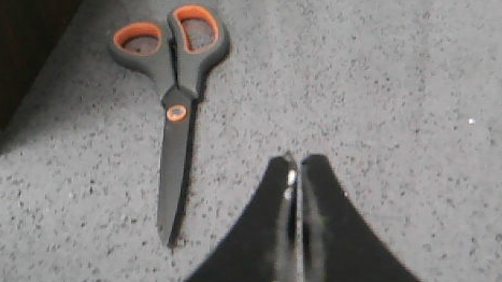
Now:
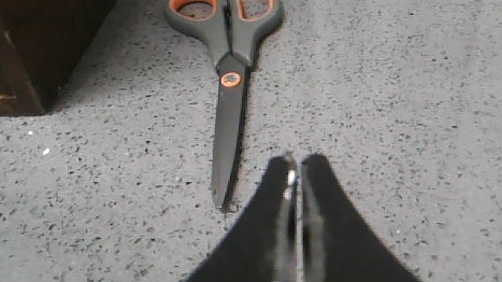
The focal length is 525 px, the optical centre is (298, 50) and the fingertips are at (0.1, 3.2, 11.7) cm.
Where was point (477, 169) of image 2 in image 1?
[419, 186]
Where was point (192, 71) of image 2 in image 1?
[138, 106]
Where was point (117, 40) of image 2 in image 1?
[60, 79]
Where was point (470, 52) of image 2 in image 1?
[410, 72]
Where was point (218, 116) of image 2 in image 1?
[165, 150]
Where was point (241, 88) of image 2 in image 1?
[187, 121]
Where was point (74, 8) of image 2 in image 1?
[13, 49]
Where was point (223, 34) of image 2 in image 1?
[168, 68]
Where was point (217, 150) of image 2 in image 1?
[164, 185]
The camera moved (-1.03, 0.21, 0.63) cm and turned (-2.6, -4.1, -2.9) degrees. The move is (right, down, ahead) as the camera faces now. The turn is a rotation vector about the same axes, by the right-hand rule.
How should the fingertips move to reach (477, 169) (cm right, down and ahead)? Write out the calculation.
Same point in image 1: (419, 186)
Lens distortion: small
Without the rotation = (419, 186) rotated by (2.6, 4.1, 2.9) degrees = (451, 170)
Disparity in x = 451 - 477 = -26 px
Pixels from centre = 451 - 298 = 153 px
Depth = (focal length * move right - pixels from centre * move ahead) / disparity = (525 * (-1.03) - 153 * 0.63) / (-26) = (-540.75 - 96.39) / (-26) = -637.14 / (-26) = 24.5 cm
Right of the camera = (x - centre x) * depth / focal length = (477 - 298) * 24.5 / 525 = 8.4 cm
Down from the camera = (y - centre y) * depth / focal length = (169 - 50) * 24.5 / 525 = 5.6 cm
From the fingertips = (right, down, depth) - fingertips = (8.4, 5.6, 24.5) - (0.1, 3.2, 11.7) = (8.3, 2.4, 12.8) cm
Would closing now pinch that exact spot? no
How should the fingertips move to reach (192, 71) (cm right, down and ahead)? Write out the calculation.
Same point in image 1: (138, 106)
Lens distortion: small
Without the rotation = (138, 106) rotated by (2.6, 4.1, 2.9) degrees = (177, 74)
Disparity in x = 177 - 192 = -15 px
Pixels from centre = 177 - 298 = -121 px
Depth = (focal length * move right - pixels from centre * move ahead) / disparity = (525 * (-1.03) - (-121) * 0.63) / (-15) = (-540.75 - (-76.23)) / (-15) = -464.52 / (-15) = 31.0 cm
Right of the camera = (x - centre x) * depth / focal length = (192 - 298) * 31.0 / 525 = -6.3 cm
Down from the camera = (y - centre y) * depth / focal length = (71 - 50) * 31.0 / 525 = 1.2 cm
From the fingertips = (right, down, depth) - fingertips = (-6.3, 1.2, 31.0) - (0.1, 3.2, 11.7) = (-6.4, -2.0, 19.3) cm
Would closing now pinch that exact spot? no
